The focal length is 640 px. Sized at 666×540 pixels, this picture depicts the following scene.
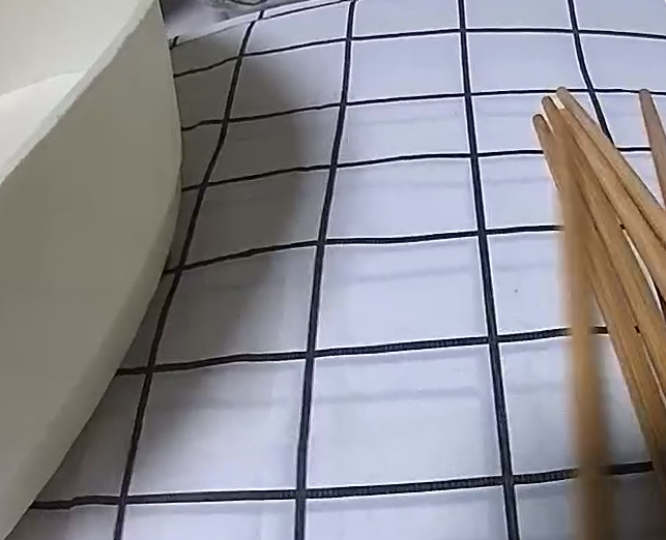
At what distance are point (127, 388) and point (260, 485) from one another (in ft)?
0.176

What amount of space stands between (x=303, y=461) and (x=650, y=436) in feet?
0.267

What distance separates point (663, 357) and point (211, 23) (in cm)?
29.7

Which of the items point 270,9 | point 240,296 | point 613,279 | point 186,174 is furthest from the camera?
point 270,9

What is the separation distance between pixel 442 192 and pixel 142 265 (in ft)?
0.307

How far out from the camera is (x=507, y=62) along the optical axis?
0.244 meters

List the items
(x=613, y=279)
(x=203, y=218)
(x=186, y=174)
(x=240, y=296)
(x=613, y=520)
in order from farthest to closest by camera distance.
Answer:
(x=186, y=174), (x=203, y=218), (x=240, y=296), (x=613, y=279), (x=613, y=520)

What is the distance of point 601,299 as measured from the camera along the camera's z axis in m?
0.156

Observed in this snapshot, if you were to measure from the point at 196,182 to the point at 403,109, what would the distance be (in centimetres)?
8.0

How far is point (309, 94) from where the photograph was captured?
0.254 m

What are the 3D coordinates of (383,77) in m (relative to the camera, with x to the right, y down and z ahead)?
(0.017, -0.079, 0.251)

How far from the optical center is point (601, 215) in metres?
0.175

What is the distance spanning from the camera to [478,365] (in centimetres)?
15.3

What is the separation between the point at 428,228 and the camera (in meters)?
0.190

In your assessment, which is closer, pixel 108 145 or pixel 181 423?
pixel 108 145

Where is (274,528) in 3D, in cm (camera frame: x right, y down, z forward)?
(-1.5, 5.7, 13.5)

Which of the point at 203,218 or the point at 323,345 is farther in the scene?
the point at 203,218

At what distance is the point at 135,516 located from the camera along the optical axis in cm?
14.4

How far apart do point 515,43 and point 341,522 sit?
0.203 meters

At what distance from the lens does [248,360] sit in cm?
16.9

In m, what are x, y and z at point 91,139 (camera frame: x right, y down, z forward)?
(-0.054, -0.030, 0.131)

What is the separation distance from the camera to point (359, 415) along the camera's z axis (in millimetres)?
151
